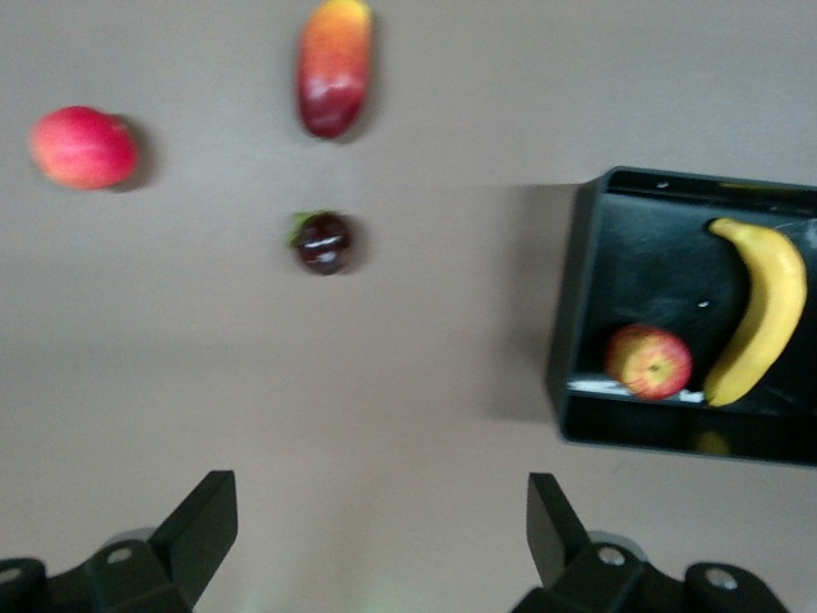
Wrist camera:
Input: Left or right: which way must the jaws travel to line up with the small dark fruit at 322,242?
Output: left
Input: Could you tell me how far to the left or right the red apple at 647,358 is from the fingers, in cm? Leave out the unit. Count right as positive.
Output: 23.0
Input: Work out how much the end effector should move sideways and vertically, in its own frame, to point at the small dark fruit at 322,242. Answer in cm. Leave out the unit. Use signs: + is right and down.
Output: (-7.4, -10.1)
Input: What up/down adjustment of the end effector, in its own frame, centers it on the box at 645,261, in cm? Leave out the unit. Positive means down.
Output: -8.4
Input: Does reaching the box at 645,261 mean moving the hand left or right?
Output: right
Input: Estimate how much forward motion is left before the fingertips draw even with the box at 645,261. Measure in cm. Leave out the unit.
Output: 35.0
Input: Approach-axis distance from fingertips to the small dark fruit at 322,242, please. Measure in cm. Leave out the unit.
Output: 30.5
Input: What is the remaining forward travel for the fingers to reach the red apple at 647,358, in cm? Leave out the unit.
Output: 29.7
